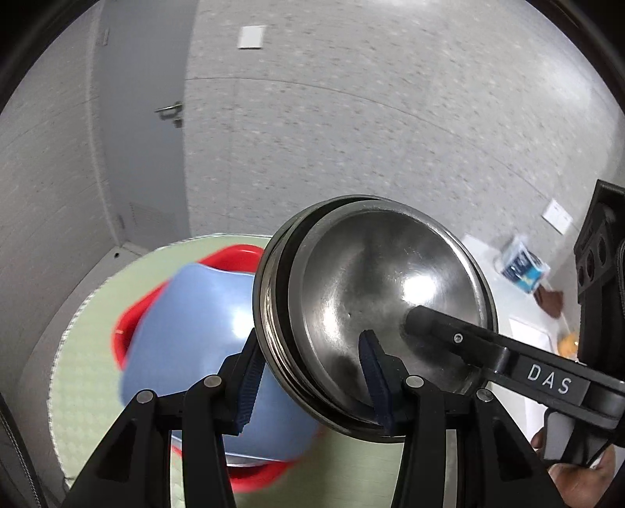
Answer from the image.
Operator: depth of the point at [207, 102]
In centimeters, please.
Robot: 50.6 centimeters
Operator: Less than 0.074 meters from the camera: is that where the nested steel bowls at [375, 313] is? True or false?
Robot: false
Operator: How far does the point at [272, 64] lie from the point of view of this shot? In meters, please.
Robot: 0.423 meters
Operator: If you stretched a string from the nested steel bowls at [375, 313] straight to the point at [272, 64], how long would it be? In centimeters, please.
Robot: 60.9 centimeters
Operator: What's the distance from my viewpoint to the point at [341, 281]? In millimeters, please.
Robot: 140 millimeters
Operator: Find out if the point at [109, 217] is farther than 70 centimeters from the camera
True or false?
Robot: true
